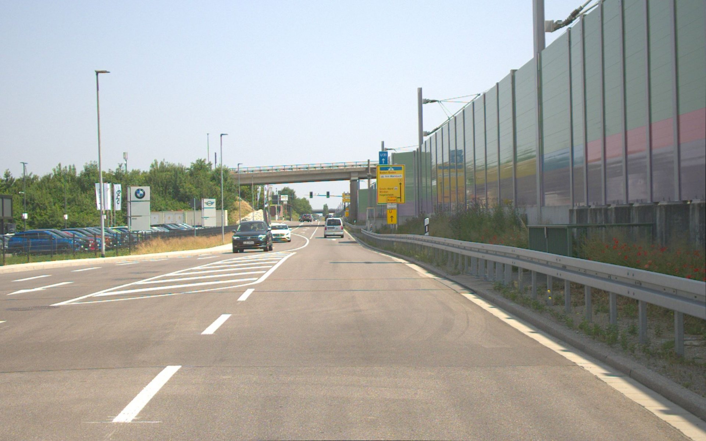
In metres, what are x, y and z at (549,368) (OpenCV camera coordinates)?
(1.84, 1.39, 11.61)

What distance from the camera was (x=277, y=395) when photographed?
9.89 metres

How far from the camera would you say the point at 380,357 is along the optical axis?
12.5 metres

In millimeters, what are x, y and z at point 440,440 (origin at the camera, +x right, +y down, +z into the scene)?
(565, 1402, 7931)

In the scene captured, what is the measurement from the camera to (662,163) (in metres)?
24.4

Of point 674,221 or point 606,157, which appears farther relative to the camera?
point 606,157

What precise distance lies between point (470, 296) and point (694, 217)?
398 cm

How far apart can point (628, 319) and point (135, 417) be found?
8.51 meters

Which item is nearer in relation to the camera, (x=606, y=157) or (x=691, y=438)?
(x=691, y=438)

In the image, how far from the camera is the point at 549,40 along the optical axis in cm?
3732

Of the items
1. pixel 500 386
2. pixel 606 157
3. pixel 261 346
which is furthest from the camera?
pixel 606 157

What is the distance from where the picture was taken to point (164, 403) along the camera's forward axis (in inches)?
375

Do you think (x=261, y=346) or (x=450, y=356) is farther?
(x=261, y=346)

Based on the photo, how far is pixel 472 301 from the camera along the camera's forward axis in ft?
67.0

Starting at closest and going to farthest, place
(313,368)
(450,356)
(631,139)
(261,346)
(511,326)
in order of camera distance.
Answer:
(313,368) → (450,356) → (261,346) → (511,326) → (631,139)

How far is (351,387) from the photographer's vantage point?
10.4 meters

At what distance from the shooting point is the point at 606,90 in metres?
29.4

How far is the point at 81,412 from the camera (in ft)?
29.9

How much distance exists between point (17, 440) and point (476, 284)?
55.8 feet

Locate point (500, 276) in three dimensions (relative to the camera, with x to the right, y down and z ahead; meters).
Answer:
(2.94, 1.19, 24.78)

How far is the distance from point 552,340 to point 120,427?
23.1ft

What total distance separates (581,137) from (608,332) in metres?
19.3

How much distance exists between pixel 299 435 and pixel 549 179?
29820 millimetres
